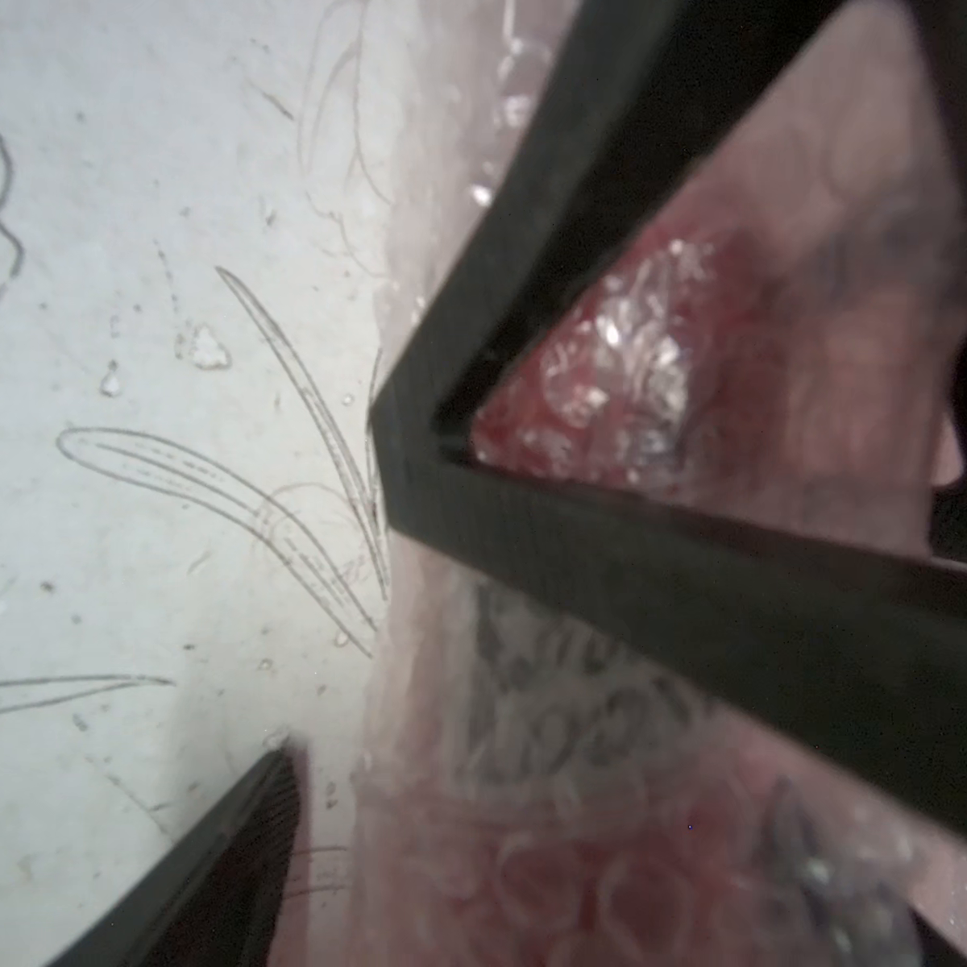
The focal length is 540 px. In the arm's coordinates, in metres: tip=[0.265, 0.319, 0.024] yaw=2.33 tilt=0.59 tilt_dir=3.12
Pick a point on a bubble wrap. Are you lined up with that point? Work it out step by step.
Bubble wrap: at (737, 837)
Spot straight below the gripper: (471, 730)
Offset right in the picture ≈ 0.025 m
Offset up in the picture ≈ 0.001 m
Picture right, in the arm's axes = (cos(yaw), sin(yaw)) = (cos(2.33), sin(2.33)) = (-0.688, 0.725)
Picture up, in the arm's axes = (-sin(yaw), cos(yaw)) = (-0.725, -0.688)
Move = offset right × picture right + offset up × picture up = 0.025 × (-0.688, 0.725) + 0.001 × (-0.725, -0.688) = (-0.018, 0.017) m
Target = tip + move = (0.265, 0.319) + (-0.018, 0.017) = (0.247, 0.336) m
Distance to move = √((-0.018)² + 0.017²) = 0.025 m
Lined up (within 0.02 m)? 0.025 ≥ 0.02, so no
